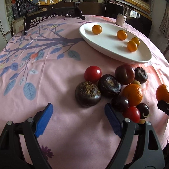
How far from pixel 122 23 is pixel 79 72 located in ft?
1.70

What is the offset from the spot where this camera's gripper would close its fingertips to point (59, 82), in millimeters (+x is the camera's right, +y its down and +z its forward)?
(-36, -35, 10)

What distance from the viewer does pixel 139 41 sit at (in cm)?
21.4

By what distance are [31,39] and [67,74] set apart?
261 millimetres

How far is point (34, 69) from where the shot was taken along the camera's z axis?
15.3 centimetres

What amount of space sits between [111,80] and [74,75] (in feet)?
0.23

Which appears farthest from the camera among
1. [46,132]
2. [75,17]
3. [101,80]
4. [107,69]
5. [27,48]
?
[75,17]

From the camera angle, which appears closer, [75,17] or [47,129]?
[47,129]

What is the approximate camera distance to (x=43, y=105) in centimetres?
11.5

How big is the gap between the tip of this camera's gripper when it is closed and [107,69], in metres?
0.10

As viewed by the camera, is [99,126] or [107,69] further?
[107,69]

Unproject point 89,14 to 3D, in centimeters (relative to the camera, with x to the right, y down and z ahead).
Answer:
(10.3, -101.0, 82.1)

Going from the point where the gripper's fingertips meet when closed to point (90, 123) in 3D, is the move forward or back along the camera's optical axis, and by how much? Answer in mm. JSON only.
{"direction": "back", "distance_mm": 22}

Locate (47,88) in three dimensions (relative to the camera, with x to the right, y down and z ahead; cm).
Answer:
(-6.7, 0.7, 13.2)

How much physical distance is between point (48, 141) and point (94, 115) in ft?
0.26

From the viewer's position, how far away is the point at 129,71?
12.6 cm

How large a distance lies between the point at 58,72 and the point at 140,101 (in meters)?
0.16

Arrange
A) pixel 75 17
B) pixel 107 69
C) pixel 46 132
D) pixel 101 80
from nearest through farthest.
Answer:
pixel 46 132 < pixel 101 80 < pixel 107 69 < pixel 75 17

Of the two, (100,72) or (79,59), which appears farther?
(79,59)

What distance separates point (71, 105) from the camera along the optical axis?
0.12 m

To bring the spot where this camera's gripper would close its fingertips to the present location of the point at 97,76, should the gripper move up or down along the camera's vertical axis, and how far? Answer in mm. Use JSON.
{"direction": "up", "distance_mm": 45}

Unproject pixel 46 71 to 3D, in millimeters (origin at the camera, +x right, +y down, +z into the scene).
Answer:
(-78, -27, 151)

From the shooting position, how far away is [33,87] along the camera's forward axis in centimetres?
12.9

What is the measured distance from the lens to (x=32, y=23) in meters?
0.30

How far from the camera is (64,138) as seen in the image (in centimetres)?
9.3

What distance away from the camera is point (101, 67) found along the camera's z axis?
6.61 inches

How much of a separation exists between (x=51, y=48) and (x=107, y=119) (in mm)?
215
